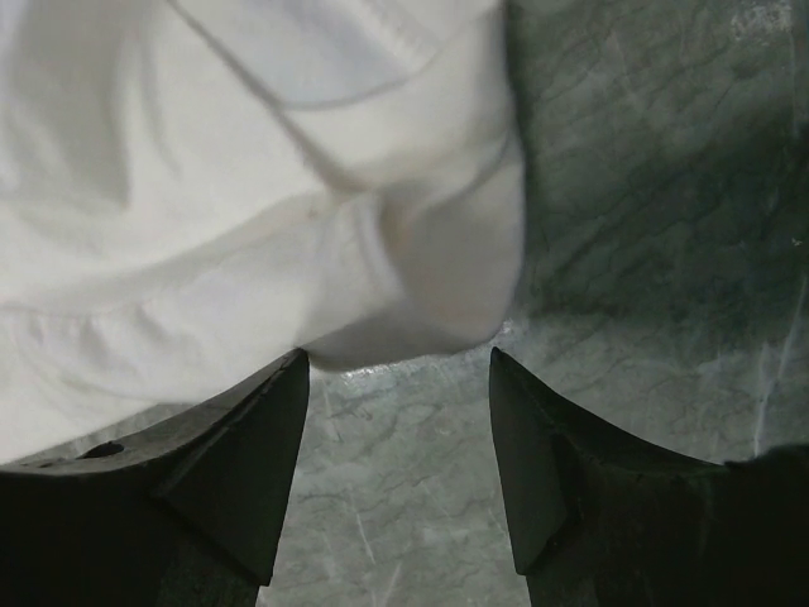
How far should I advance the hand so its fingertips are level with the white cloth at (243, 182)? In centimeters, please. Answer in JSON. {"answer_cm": 6.5}
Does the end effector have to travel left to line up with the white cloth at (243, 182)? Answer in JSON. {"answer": true}
